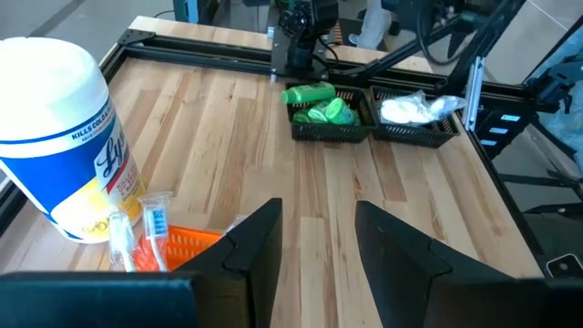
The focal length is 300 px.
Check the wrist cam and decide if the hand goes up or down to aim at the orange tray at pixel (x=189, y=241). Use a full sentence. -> The gripper, to aim squarely at the orange tray at pixel (x=189, y=241), must move in the image down.
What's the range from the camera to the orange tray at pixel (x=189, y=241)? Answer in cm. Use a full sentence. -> The camera sees the orange tray at pixel (x=189, y=241) at a depth of 33.4 centimeters.
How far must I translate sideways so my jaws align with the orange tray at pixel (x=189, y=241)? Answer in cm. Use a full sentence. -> Lining my fingers up with the orange tray at pixel (x=189, y=241) takes a sideways move of 13.0 centimeters to the left.
